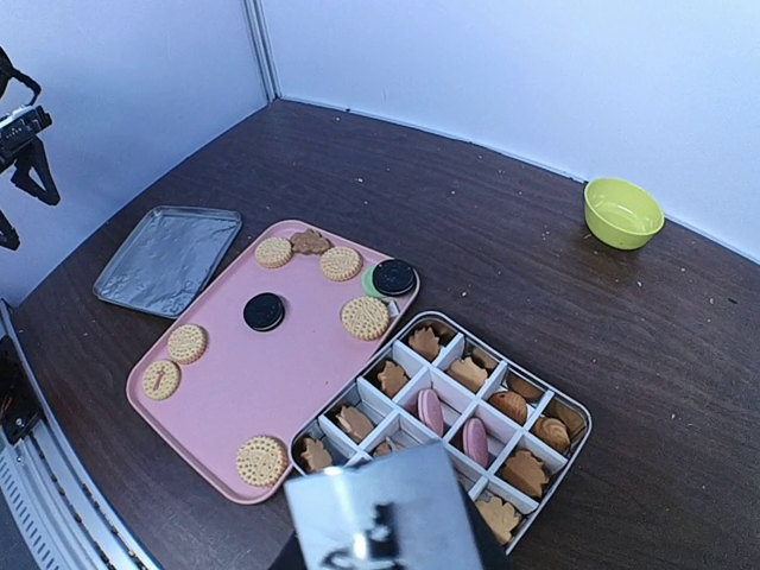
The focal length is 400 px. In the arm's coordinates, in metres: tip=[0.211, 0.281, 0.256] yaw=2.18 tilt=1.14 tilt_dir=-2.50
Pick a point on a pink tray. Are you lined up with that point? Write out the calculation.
Pink tray: pixel (257, 382)
Where the gripper would land if lowered vertically: (392, 498)
Offset right in the picture ~ -0.151 m
Offset up in the picture ~ 0.158 m
Picture right, in the arm's axes = (cos(yaw), sin(yaw)) = (cos(2.18), sin(2.18)) = (-0.572, 0.820)
Picture up, in the arm's axes = (-sin(yaw), cos(yaw)) = (-0.820, -0.572)
Move = offset right * picture right + offset up * picture up = -0.151 * (-0.572, 0.820) + 0.158 * (-0.820, -0.572) = (-0.043, -0.214) m
Target = tip + move = (0.211, 0.281) + (-0.043, -0.214) = (0.168, 0.067) m
Distance to move = sqrt((-0.043)**2 + (-0.214)**2) = 0.218 m
Lined up (within 0.02 m)? 0.218 >= 0.02, so no
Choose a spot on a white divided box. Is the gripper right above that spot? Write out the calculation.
White divided box: pixel (399, 428)
Where the gripper would land if lowered vertically: (392, 498)
Offset right in the picture ~ -0.009 m
Offset up in the picture ~ 0.099 m
Picture right, in the arm's axes = (cos(yaw), sin(yaw)) = (cos(2.18), sin(2.18)) = (-0.572, 0.820)
Picture up, in the arm's axes = (-sin(yaw), cos(yaw)) = (-0.820, -0.572)
Move = offset right * picture right + offset up * picture up = -0.009 * (-0.572, 0.820) + 0.099 * (-0.820, -0.572) = (-0.076, -0.064) m
Target = tip + move = (0.211, 0.281) + (-0.076, -0.064) = (0.135, 0.217) m
Distance to move = sqrt((-0.076)**2 + (-0.064)**2) = 0.099 m
Lined up (within 0.02 m)? 0.099 >= 0.02, so no
